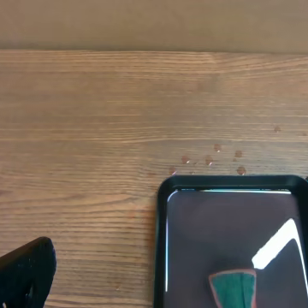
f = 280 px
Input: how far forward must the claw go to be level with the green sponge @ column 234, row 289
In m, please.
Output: 0.134 m.
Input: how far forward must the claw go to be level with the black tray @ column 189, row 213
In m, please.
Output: 0.219 m.
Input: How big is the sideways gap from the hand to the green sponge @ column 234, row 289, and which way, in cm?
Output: Right: 4.9 cm.
